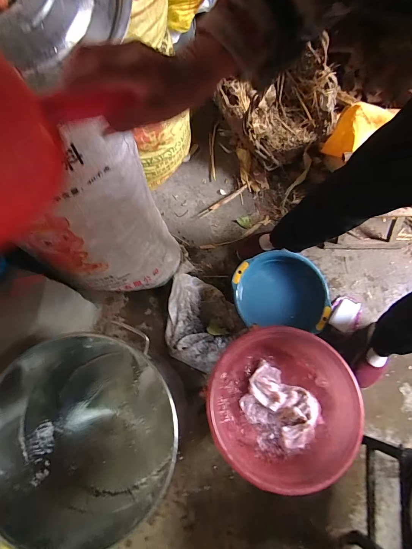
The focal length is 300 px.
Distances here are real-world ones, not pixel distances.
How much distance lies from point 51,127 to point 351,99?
1.474 m

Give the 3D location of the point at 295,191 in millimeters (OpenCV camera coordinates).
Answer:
(361, -335, 1217)

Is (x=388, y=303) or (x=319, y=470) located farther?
(x=388, y=303)

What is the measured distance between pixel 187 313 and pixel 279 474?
1.852 feet

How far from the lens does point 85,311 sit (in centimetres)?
96.0

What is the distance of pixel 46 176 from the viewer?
0.275m

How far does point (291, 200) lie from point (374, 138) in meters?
0.542

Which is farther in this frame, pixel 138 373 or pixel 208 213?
pixel 208 213

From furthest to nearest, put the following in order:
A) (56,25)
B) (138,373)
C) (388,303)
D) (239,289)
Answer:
(388,303) → (239,289) → (138,373) → (56,25)

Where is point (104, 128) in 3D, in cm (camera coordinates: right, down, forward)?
(-10.2, -14.6, 30.3)

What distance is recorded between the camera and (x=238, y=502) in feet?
3.040

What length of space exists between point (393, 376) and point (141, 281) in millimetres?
915

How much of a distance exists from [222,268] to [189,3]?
856mm

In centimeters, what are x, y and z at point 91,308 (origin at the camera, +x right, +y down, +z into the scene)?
(-37.5, 11.1, 99.1)

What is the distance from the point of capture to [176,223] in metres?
1.192

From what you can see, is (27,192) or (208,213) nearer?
(27,192)

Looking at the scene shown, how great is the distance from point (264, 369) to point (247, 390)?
0.227ft

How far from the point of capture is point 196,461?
94.9 cm

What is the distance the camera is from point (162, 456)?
81.7 centimetres

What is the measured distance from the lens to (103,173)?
593mm

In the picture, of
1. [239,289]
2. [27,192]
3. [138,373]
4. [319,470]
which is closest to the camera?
[27,192]

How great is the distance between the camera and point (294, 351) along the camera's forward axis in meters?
0.762

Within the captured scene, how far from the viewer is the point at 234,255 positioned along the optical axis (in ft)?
3.811
